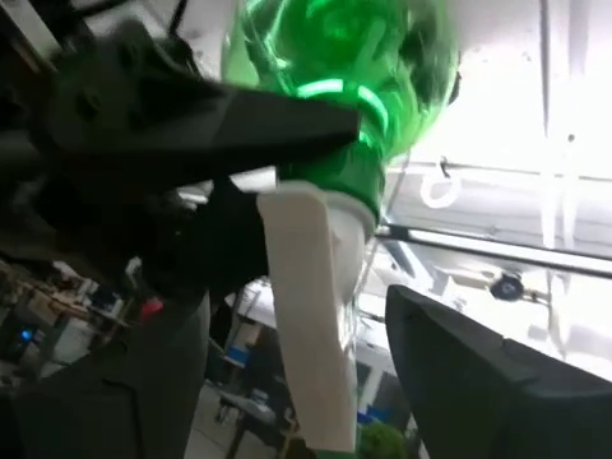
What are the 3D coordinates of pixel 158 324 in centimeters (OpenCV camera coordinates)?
(-2.8, 1.8, 7.6)

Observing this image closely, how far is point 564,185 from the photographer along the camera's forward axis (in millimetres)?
2713

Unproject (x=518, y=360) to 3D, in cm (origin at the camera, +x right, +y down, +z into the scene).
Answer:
(3.4, 2.1, 7.1)

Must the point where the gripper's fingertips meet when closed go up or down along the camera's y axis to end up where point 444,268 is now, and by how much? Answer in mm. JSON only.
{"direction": "down", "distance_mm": 402}

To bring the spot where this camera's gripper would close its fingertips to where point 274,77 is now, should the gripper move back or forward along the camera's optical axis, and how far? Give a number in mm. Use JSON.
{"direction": "forward", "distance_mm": 25}

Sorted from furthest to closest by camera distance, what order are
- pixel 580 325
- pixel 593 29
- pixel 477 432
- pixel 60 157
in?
pixel 580 325 > pixel 593 29 > pixel 60 157 > pixel 477 432

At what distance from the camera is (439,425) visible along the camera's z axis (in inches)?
3.32

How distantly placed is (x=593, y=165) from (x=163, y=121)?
303.2 cm

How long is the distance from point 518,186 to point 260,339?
6.833 ft

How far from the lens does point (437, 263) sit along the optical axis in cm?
463.7

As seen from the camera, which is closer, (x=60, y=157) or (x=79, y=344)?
(x=60, y=157)

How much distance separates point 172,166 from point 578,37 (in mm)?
2385

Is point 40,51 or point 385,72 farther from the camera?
point 385,72

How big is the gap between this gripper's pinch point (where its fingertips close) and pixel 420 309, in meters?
0.031

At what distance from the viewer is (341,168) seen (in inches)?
4.43

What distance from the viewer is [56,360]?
457.9cm

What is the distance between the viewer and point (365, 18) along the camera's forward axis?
0.132m

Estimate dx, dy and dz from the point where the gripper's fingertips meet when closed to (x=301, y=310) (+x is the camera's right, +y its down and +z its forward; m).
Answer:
(0.000, -0.002, -0.019)

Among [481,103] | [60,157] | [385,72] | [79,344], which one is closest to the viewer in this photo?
[60,157]

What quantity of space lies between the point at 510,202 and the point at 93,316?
4340 mm

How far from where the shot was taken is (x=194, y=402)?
0.282ft

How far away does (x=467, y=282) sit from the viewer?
4.689 m

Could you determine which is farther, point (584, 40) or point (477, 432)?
point (584, 40)

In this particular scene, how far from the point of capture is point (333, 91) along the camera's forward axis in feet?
0.433

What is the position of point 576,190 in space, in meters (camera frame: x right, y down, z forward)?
(1.676, -0.243, 2.747)

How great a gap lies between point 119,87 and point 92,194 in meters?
0.032

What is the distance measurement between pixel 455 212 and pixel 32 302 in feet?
16.455
